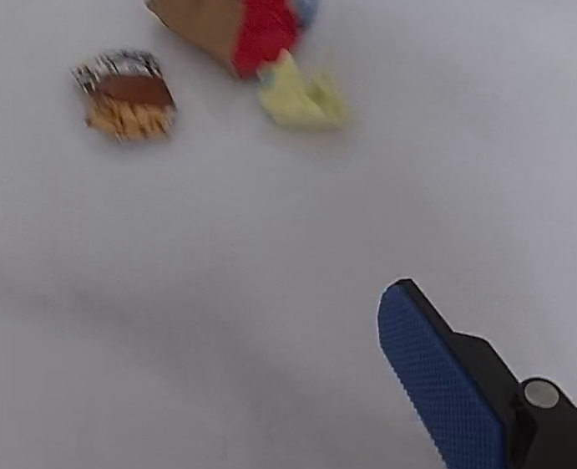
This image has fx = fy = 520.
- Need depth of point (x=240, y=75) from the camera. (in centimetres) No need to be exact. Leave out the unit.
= 28
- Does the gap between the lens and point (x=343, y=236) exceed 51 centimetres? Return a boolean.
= False
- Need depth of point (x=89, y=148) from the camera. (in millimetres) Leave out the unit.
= 252
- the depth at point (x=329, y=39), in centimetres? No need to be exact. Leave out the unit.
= 32
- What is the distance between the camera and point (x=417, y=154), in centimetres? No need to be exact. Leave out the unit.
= 29
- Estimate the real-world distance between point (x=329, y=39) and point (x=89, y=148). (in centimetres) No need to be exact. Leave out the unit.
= 17
